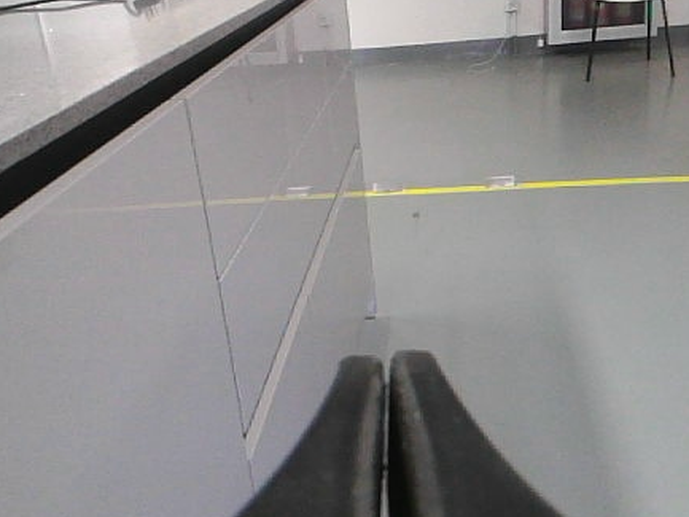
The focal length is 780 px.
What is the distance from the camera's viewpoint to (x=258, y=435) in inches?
36.83

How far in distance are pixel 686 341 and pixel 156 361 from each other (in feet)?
4.806

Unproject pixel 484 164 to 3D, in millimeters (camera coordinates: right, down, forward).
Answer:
(562, -377, 3127)

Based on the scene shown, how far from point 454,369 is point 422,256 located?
25.21 inches

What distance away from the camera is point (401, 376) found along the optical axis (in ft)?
0.289

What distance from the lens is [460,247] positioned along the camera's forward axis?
241.8cm

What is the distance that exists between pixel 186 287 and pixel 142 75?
0.204 metres

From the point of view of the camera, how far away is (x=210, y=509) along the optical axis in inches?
32.09

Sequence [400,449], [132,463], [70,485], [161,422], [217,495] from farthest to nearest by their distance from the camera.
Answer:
[217,495]
[161,422]
[132,463]
[70,485]
[400,449]

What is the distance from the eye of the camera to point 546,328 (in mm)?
1931

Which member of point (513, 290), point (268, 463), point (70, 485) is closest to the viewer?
point (70, 485)

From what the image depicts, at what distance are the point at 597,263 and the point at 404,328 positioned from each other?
0.739m

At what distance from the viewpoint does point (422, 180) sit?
3.033 meters

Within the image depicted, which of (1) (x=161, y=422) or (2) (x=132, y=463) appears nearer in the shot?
(2) (x=132, y=463)

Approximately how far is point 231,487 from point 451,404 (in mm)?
817

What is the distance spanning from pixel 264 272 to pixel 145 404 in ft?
1.034

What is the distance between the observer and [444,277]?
224.0 cm

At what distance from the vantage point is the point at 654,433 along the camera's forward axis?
5.017 feet

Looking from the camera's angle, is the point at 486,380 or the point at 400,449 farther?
the point at 486,380

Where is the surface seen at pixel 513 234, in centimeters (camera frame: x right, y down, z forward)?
(53.4, -7.5, 247.1)

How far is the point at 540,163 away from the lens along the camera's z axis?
3.083 meters

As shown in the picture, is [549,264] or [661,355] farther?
[549,264]

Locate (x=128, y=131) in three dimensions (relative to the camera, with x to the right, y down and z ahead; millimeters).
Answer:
(-180, -106, 664)
